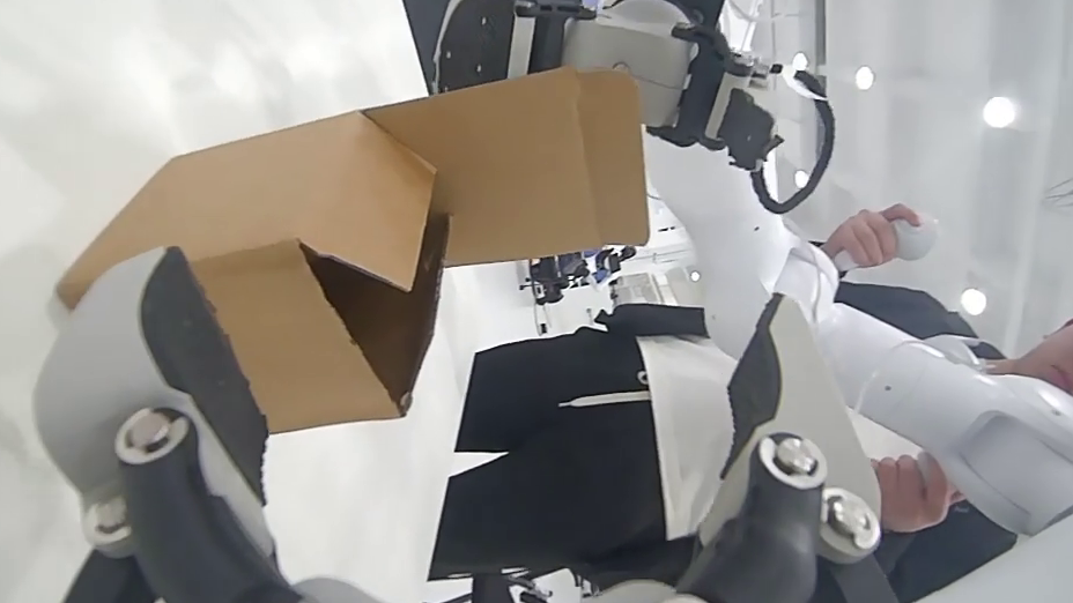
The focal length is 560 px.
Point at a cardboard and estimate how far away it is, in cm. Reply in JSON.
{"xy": [318, 236], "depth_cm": 15.1}
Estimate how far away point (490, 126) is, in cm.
19.9
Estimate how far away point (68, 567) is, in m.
0.148
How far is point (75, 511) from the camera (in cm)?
15.4
